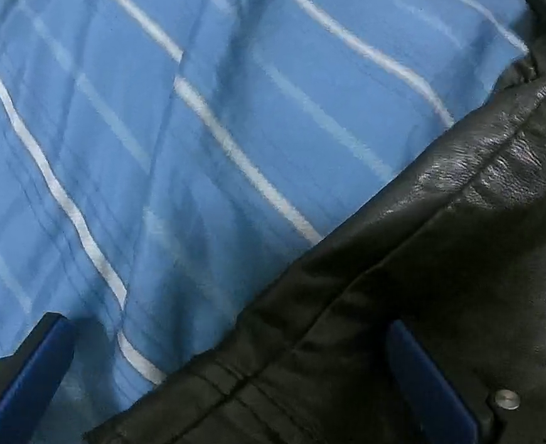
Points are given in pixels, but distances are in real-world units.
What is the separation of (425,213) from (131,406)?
9.8 cm

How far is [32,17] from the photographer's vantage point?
0.130 m

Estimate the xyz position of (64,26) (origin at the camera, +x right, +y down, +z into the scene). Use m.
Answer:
(-0.085, -0.082, 0.128)

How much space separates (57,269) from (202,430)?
67 millimetres

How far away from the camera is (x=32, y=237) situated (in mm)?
110

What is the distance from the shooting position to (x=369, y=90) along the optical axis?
115 mm

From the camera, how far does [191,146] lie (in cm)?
11.2

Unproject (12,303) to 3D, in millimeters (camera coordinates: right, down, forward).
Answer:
(-85, 28, 105)

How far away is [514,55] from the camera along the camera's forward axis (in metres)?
0.119

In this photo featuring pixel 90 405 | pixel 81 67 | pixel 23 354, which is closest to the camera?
pixel 23 354

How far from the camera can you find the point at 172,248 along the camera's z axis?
106 mm

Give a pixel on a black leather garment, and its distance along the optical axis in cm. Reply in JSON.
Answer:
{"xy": [506, 255], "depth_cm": 10.5}

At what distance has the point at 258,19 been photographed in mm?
122

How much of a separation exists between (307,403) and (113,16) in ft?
0.506

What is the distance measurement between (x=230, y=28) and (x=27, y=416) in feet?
0.433

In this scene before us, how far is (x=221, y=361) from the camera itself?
10.0 cm

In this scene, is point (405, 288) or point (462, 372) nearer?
point (462, 372)
